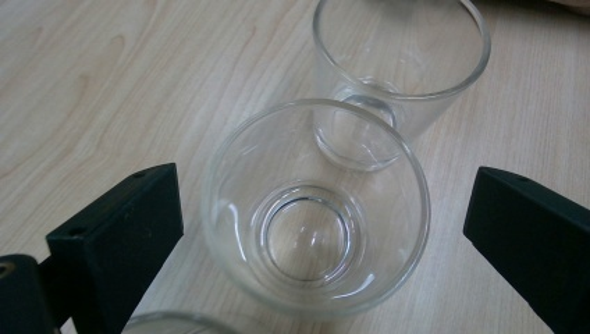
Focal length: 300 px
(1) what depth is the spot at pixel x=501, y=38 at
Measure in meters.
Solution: approx. 0.233 meters
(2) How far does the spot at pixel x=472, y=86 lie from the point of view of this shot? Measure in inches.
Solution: approx. 8.5 inches
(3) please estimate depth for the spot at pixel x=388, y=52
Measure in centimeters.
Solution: approx. 20.8 centimeters
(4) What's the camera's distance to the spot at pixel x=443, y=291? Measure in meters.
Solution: approx. 0.164 meters
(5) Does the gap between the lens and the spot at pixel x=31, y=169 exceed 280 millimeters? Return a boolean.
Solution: false
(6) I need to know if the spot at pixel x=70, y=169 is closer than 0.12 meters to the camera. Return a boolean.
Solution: false
